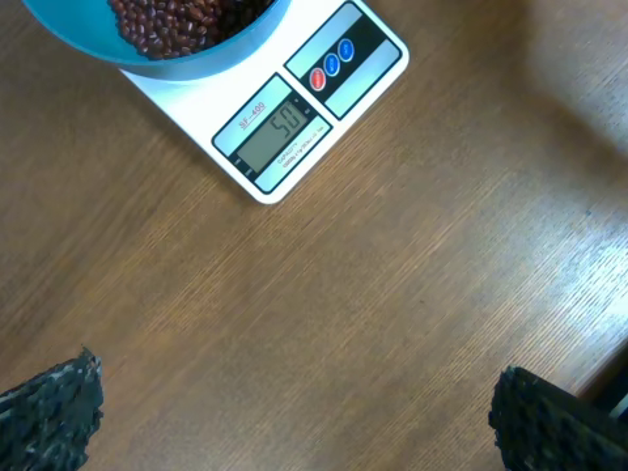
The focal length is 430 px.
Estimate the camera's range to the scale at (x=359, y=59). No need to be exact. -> 30 centimetres, roughly.
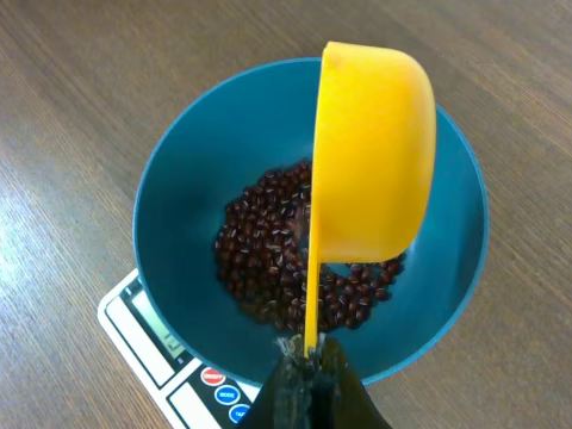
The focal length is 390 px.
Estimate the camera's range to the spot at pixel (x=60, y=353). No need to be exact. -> 28 centimetres, roughly.
